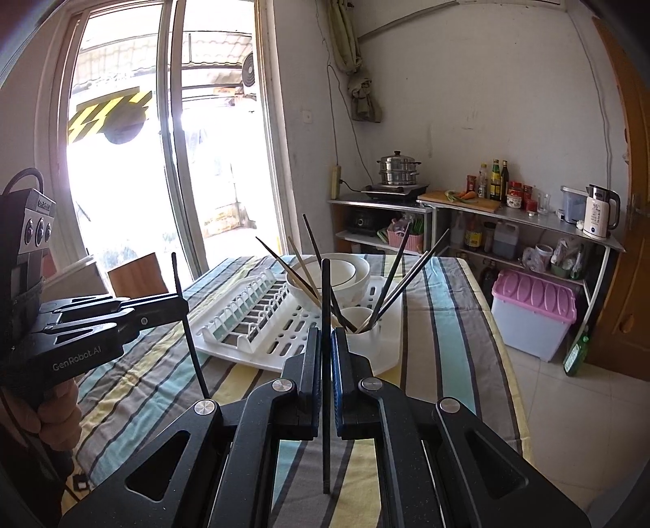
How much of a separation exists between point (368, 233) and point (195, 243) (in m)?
1.102

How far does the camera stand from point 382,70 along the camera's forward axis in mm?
1382

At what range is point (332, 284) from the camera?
0.468 meters

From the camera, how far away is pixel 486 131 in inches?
44.32

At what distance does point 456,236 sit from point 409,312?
124.6cm

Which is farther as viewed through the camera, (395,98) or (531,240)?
(395,98)

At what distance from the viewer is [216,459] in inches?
2.08

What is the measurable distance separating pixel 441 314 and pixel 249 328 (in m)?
0.356

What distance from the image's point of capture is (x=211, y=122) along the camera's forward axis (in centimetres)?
227.9

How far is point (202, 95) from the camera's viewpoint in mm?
2261

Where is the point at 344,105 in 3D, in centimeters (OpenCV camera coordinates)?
(15.5, -120.0, 150.7)

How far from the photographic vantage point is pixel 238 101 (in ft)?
8.845

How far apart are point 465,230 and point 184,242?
65.56 inches

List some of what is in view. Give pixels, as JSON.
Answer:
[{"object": "window", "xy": [134, 163]}]

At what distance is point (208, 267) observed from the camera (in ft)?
4.303

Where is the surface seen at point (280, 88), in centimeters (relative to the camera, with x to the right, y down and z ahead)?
(-25.4, -111.0, 119.2)

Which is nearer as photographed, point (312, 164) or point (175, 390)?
point (175, 390)
